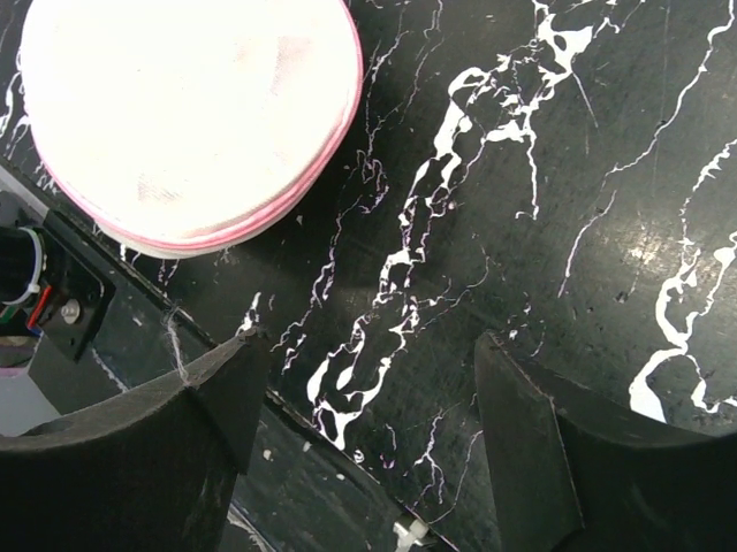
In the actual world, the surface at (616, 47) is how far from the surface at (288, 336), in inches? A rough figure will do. ~9 inches
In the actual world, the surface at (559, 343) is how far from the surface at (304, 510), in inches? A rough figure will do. ~7 inches
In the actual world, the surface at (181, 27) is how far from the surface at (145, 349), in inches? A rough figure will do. ~9 inches
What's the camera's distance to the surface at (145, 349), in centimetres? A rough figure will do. ~37 centimetres
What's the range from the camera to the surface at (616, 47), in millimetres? ~227 millimetres
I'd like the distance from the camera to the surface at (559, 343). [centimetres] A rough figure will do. ~22 centimetres
